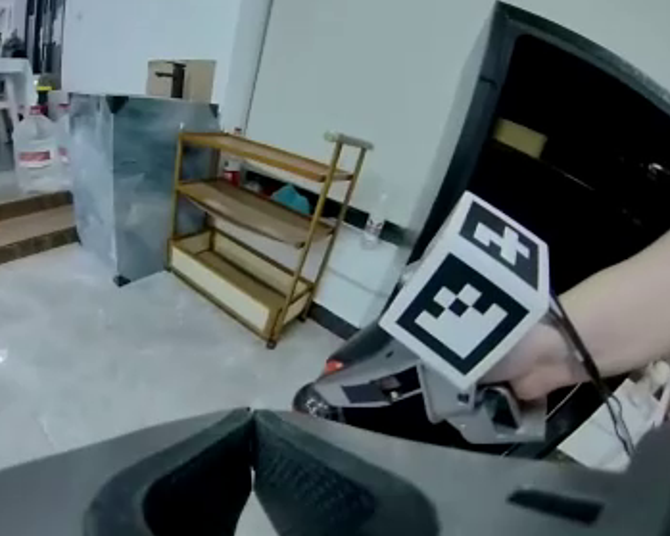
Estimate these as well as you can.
**Which is the more faraway one, point x=244, y=354 or point x=96, y=387?**
point x=244, y=354

**Can you measure point x=60, y=221 to point x=148, y=210? Measure in meters. Digits only.**
0.747

**Where along the depth axis is point x=365, y=283, counting from the camera? Measure in meters. Digits only.**
1.205

**please estimate depth for point x=60, y=221
Measure in meters. Digits only.**
1.156

**Need depth of point x=313, y=18 from the camera. Measure in meters. Digits only.**
1.068

**Any idea how far point x=365, y=283 is from point x=509, y=331? Measure in meters. Digits only.**
1.058

**Could you estimate how far point x=509, y=331 is from the camera? Measure in meters. Digits only.**
0.149

**From point x=244, y=354, how far is point x=313, y=18? Measure in meters. Digits only.**
1.467

